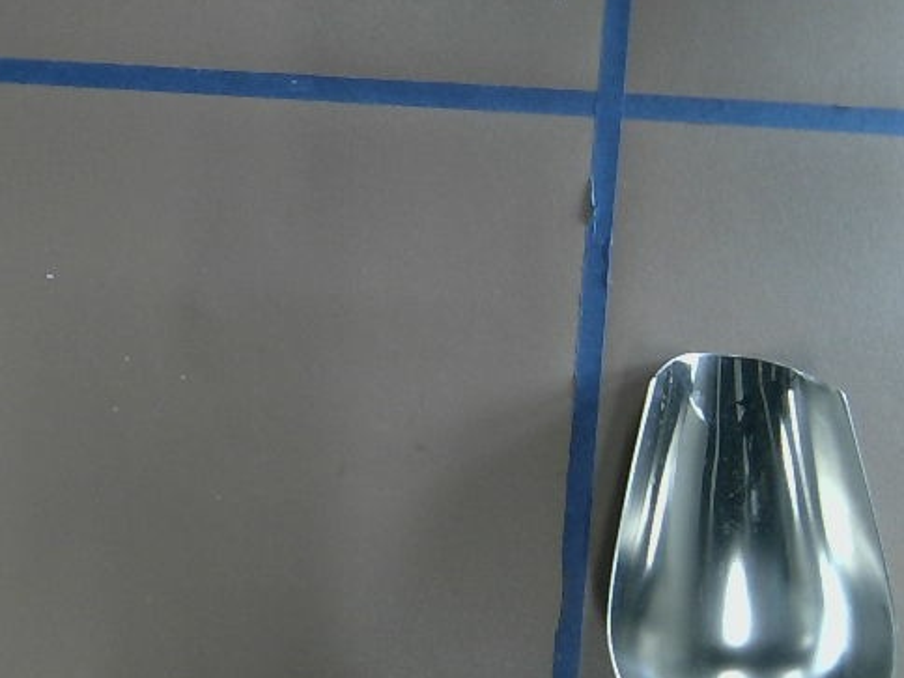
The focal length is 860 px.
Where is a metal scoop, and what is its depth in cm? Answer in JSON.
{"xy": [751, 626], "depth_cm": 31.0}
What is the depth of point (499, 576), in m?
0.339
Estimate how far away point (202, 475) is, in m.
0.343
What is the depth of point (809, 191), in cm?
33.2
